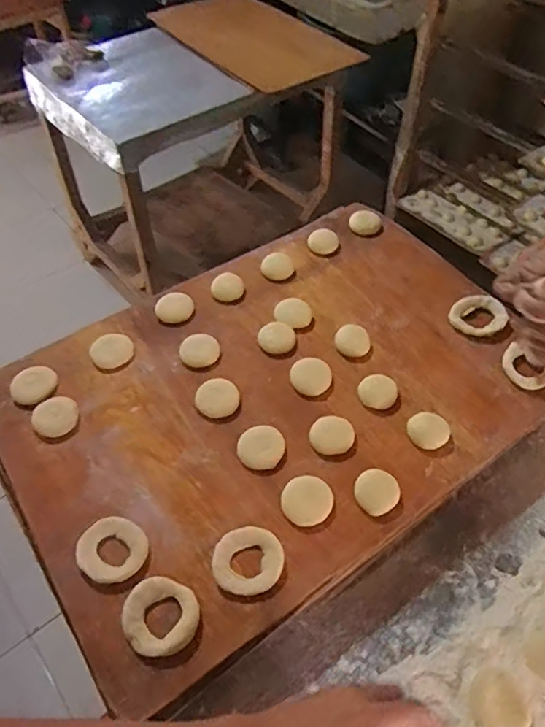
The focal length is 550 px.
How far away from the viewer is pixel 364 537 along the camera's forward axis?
53.3 cm

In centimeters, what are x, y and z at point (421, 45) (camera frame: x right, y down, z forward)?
(46.7, -99.5, 170.7)

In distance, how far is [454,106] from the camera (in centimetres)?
182.3

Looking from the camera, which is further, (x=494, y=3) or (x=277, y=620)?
(x=494, y=3)

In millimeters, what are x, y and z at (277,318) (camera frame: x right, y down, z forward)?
(7, -57, 700)

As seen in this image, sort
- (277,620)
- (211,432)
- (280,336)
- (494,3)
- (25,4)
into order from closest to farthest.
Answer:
(277,620) → (211,432) → (280,336) → (494,3) → (25,4)

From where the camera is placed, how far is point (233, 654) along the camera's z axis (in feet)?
1.571

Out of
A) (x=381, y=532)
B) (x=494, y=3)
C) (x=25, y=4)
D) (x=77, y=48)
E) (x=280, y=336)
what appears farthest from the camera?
(x=25, y=4)

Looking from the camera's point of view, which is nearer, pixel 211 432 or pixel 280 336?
pixel 211 432

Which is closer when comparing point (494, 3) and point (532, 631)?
point (532, 631)

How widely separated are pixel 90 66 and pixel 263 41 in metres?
0.565

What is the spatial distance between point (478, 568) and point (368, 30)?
5.809ft

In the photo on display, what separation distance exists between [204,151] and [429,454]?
2175 mm

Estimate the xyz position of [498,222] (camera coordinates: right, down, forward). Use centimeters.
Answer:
(81.5, -50.8, 195.5)

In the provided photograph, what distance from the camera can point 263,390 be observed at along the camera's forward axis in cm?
63.7

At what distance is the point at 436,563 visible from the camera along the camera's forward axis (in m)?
0.570

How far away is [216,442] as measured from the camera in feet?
1.968

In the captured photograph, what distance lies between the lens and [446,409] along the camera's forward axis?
2.032ft

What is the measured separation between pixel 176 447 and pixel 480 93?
5.617 feet

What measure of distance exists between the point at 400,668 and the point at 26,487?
16.57 inches

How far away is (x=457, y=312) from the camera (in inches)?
27.23

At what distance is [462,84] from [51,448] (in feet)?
5.711

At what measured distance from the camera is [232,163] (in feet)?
8.168
